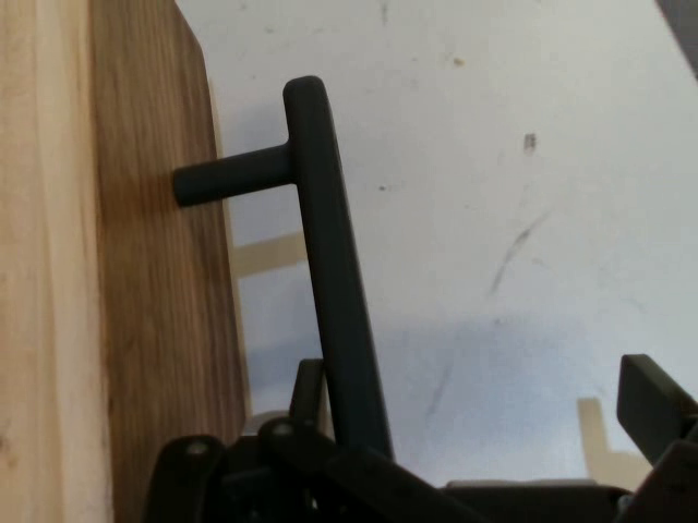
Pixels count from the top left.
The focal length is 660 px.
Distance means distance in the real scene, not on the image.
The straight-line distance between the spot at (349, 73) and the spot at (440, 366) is 141 mm.
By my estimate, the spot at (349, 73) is 302 mm from the camera.
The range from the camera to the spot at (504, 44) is 291 mm.
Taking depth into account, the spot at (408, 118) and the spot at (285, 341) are 111 mm apart.
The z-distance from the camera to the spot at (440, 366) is 250 mm.
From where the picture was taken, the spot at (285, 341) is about 265 mm away.
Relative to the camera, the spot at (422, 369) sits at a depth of 251 mm.
